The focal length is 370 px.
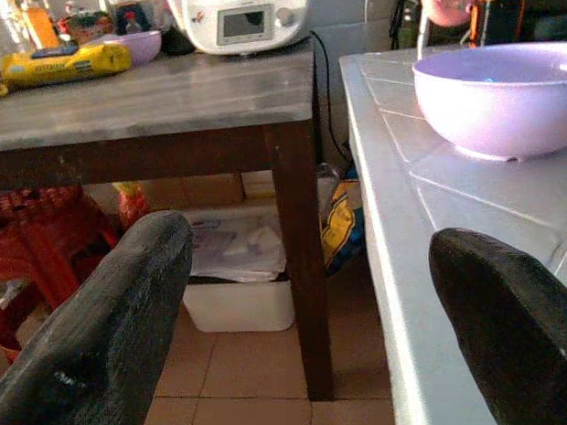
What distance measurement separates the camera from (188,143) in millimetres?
473

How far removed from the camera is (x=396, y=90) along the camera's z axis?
0.451 m

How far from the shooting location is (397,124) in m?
0.347

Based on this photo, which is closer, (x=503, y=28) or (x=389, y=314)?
(x=389, y=314)

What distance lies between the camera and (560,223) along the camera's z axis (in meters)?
0.191

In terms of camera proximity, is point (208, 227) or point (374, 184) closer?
point (374, 184)

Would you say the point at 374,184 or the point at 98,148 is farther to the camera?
the point at 98,148

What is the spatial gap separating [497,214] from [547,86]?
0.074m

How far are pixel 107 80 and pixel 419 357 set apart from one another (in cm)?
80.1

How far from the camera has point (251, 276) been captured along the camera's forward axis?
852 mm

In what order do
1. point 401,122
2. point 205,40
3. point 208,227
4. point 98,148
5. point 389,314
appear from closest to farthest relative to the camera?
point 389,314
point 401,122
point 98,148
point 205,40
point 208,227

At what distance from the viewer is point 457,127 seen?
0.241m

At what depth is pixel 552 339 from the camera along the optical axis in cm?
5.7

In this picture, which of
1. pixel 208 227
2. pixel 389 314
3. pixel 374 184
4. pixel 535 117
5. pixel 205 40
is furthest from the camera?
pixel 208 227

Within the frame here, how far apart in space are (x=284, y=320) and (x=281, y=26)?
27.31 inches

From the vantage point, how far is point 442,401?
0.119m

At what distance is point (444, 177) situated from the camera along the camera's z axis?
9.81 inches

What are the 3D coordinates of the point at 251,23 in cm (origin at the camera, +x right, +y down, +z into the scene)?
(-6.5, -38.4, 73.8)

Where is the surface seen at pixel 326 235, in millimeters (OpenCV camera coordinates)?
(102, 54, 848)

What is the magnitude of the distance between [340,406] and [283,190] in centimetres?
56.6

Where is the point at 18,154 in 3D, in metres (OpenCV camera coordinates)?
(-0.355, -0.079, 0.491)

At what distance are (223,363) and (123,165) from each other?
623 mm

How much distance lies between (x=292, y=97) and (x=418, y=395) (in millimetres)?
407
